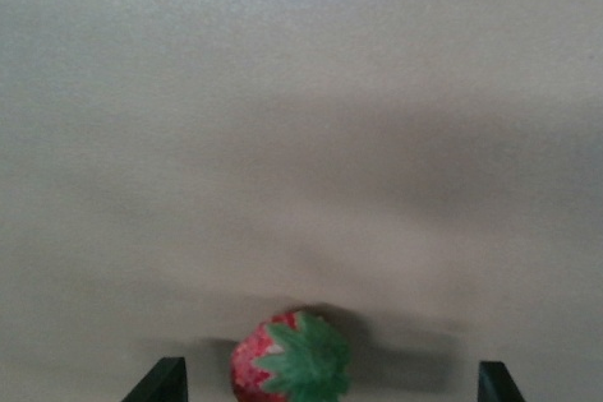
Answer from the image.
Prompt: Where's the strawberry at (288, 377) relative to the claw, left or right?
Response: left

